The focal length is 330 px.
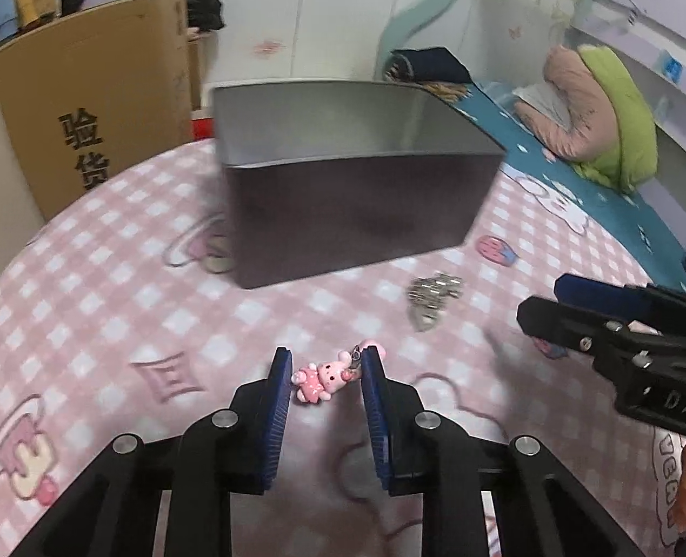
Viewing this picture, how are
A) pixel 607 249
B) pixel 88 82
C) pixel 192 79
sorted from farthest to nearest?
pixel 192 79 → pixel 88 82 → pixel 607 249

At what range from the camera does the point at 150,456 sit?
0.07 m

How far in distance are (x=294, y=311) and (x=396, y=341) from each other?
5.0 centimetres

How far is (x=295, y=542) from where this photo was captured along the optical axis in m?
0.09

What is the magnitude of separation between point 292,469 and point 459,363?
3.56 inches

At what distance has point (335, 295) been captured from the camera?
166 mm

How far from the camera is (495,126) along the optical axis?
1.17m

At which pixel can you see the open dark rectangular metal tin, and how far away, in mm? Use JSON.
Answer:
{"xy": [349, 182], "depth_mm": 132}

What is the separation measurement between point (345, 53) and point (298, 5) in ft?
1.05

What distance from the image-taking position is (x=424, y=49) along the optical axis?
1214mm

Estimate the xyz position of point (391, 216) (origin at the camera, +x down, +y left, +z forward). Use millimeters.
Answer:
(-30, -24, 159)

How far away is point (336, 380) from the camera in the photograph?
12.9 centimetres

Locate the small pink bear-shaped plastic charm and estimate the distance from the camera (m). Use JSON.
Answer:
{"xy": [322, 378], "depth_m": 0.129}

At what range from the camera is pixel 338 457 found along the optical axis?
117 millimetres

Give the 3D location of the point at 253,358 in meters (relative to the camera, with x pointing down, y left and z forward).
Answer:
(0.035, 0.038, 0.138)

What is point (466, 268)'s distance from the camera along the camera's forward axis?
0.19 metres

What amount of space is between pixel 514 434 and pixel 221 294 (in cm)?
15.7

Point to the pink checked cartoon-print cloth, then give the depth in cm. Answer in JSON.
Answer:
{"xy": [112, 300], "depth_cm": 14.2}

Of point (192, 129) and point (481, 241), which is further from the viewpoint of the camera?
point (192, 129)

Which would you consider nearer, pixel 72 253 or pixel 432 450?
pixel 432 450
